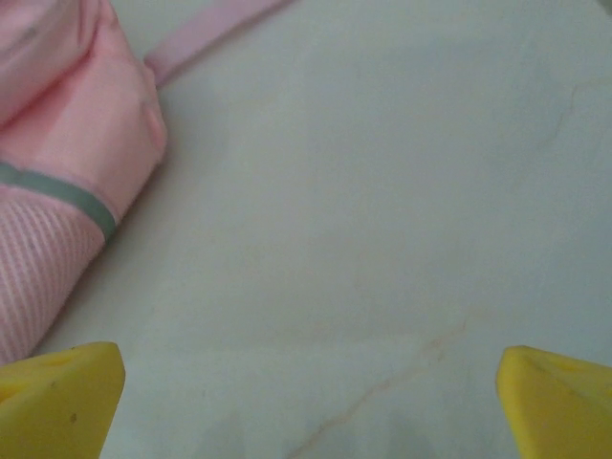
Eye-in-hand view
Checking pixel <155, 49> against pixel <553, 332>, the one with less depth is pixel <553, 332>.
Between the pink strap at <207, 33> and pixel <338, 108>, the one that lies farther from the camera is the pink strap at <207, 33>.
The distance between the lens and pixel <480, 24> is 29.2 cm.
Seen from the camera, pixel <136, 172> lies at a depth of 20.1 cm.
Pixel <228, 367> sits 16.7 cm from the camera.
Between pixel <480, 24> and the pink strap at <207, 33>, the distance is 21.4 cm.
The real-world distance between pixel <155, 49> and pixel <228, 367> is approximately 24.1 cm.
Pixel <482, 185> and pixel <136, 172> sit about 19.2 cm from each other.
